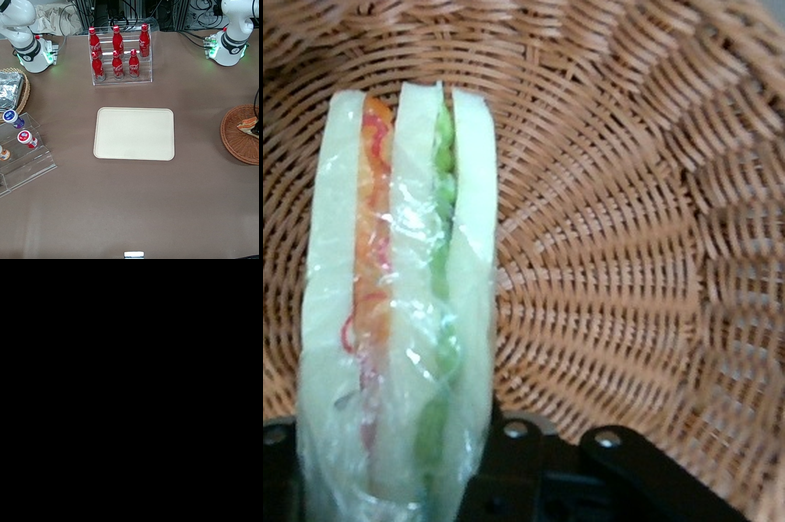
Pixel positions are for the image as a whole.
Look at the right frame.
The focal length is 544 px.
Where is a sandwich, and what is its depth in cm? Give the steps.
Pixel: (396, 272)
Endpoints: (302, 309), (493, 313)
Size in pixels = √((493 - 302)² + (313 - 309)²) = 191 px
Real size ≈ 4.5 cm
Depth = focal length × real size / size in pixels = 544 × 4.5 / 191 = 12.8 cm
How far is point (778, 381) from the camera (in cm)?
20.3
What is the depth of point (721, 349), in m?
0.222
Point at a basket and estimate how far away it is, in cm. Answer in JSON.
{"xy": [666, 216], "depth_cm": 22.3}
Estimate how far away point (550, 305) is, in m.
0.224
